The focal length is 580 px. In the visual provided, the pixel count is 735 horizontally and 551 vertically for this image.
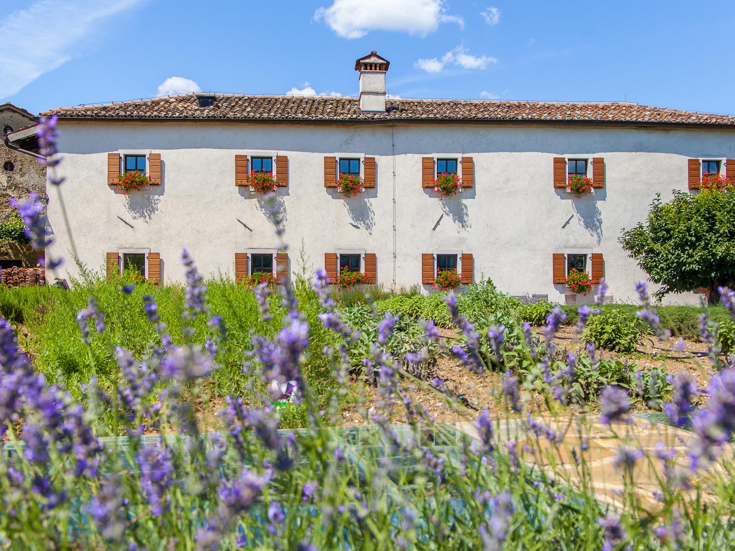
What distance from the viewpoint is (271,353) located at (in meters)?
1.66

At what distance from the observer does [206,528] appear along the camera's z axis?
1.28 meters

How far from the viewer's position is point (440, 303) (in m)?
9.92

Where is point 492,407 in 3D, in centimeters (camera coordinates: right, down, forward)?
(97, 103, 451)

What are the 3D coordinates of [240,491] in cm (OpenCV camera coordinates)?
(-20, 34, 93)

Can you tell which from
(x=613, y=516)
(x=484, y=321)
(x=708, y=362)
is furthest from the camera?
(x=708, y=362)

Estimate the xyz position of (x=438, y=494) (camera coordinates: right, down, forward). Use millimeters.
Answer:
(175, 539, 1429)

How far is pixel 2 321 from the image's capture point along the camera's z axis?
138 cm

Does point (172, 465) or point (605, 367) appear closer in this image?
point (172, 465)

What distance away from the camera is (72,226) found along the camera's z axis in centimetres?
1606

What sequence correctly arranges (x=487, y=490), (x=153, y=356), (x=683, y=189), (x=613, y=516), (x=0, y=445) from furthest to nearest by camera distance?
(x=683, y=189) > (x=153, y=356) > (x=0, y=445) > (x=487, y=490) > (x=613, y=516)

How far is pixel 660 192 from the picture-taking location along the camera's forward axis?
15888mm

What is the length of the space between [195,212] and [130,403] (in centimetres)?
1469

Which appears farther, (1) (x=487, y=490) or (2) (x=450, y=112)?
(2) (x=450, y=112)

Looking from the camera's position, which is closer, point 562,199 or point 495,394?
point 495,394

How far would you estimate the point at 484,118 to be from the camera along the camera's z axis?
1570 centimetres

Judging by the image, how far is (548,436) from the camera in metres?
1.56

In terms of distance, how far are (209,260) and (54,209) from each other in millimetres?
5002

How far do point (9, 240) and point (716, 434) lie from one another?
23781 mm

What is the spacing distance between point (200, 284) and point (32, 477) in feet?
2.61

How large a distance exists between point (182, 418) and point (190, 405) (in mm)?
208

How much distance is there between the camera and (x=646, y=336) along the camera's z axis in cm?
760

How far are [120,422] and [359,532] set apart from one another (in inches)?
81.0
